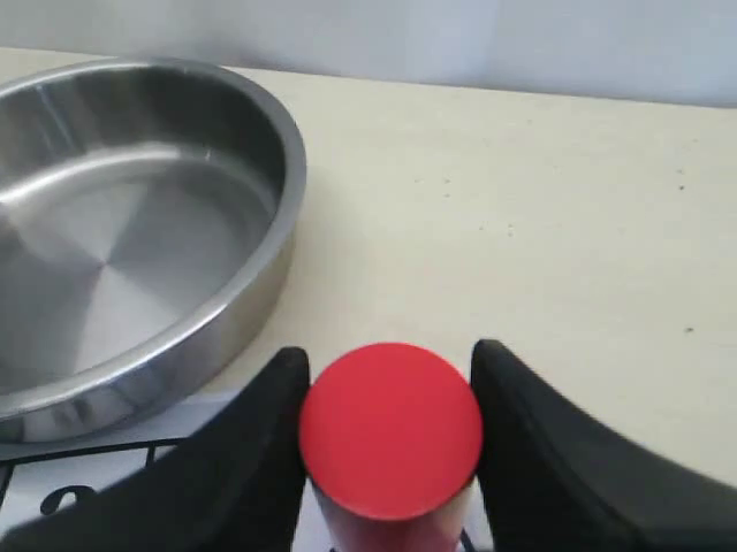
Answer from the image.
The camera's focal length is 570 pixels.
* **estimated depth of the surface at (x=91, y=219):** 0.261 m.
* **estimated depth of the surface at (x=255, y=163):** 0.257 m.
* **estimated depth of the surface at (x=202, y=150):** 0.279 m.
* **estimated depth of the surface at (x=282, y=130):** 0.223 m.
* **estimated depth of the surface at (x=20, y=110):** 0.262 m.
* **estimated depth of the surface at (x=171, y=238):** 0.251 m.
